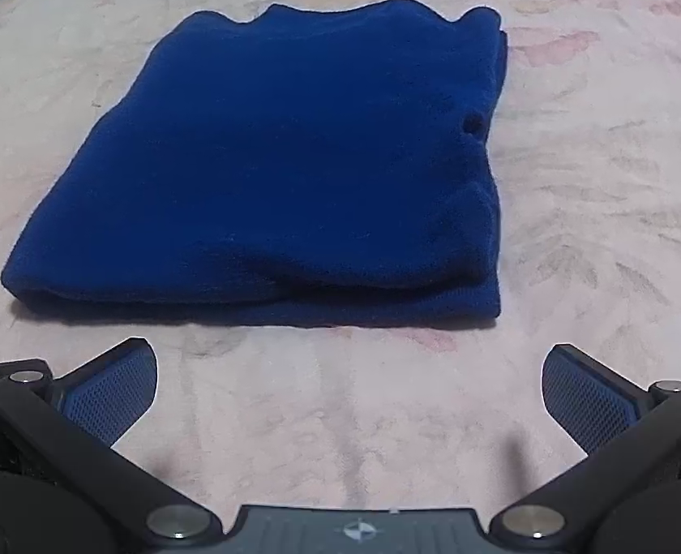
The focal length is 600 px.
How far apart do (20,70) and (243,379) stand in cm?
43.1

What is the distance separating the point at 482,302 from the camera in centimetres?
21.0

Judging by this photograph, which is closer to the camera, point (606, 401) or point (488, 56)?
point (606, 401)

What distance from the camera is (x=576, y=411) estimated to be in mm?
119

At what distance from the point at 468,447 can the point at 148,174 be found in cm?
18.3

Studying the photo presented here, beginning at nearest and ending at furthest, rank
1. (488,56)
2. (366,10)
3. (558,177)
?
(558,177), (488,56), (366,10)

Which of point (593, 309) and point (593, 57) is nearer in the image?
point (593, 309)

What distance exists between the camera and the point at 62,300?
0.25 meters

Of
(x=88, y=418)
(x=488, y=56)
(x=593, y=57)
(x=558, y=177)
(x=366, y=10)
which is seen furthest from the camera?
(x=366, y=10)

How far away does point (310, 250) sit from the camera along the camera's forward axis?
0.22 meters

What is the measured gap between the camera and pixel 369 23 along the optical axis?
358mm

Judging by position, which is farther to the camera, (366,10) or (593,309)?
(366,10)

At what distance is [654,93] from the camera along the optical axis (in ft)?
1.00

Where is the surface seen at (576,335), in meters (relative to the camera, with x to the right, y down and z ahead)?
(0.084, 0.022, 0.204)

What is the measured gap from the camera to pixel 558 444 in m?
0.18

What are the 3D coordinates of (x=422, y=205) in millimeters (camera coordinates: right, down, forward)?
(31, -27, 228)

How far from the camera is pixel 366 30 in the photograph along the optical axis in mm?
351

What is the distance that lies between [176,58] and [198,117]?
0.09 meters

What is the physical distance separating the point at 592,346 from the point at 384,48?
0.696 feet

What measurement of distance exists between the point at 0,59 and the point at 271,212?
1.487 ft

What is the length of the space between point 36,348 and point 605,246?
0.788 feet

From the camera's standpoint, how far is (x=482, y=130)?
0.26 m

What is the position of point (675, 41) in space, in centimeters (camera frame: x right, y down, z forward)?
(23.0, -15.5, 34.3)
